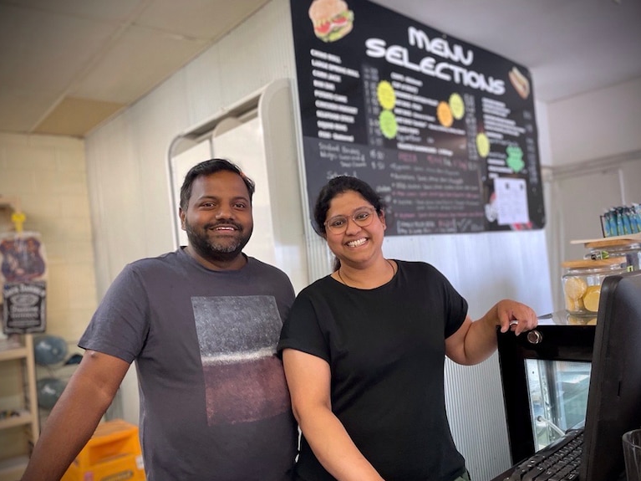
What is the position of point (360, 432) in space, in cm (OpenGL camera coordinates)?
(9, -45, -122)

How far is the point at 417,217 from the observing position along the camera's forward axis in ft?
8.15

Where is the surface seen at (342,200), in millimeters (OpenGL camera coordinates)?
(57, 104, -1365)

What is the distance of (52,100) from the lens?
3144 millimetres

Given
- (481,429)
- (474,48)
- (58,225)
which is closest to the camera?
(481,429)

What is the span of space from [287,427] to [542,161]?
3.34 m

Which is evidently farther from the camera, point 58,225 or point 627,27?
point 58,225

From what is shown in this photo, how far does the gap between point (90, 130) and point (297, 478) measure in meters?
3.23

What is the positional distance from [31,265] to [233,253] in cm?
263

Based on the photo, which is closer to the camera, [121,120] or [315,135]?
[315,135]

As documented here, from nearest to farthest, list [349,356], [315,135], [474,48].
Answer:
[349,356], [315,135], [474,48]

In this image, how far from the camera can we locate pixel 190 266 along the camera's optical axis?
1.36 m

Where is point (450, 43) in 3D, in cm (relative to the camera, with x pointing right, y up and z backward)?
(71, 107, -284)

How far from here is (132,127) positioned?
3.33m

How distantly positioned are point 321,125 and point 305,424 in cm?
132

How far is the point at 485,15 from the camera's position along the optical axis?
2.62 m

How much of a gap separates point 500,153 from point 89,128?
9.13 ft

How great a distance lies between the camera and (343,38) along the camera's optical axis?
2280 mm

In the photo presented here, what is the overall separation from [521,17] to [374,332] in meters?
2.17

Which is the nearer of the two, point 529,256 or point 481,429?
point 481,429

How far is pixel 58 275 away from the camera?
373cm

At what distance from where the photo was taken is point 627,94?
3.73 m

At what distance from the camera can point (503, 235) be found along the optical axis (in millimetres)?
2979
